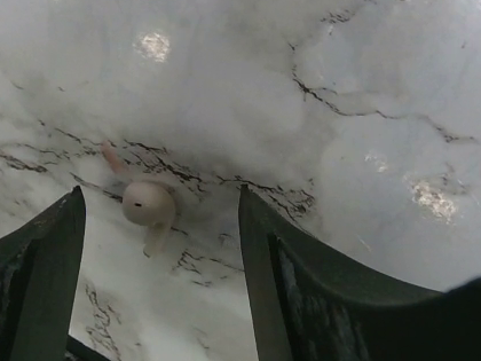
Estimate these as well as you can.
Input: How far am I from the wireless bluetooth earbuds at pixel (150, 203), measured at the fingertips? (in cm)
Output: 0.4 cm
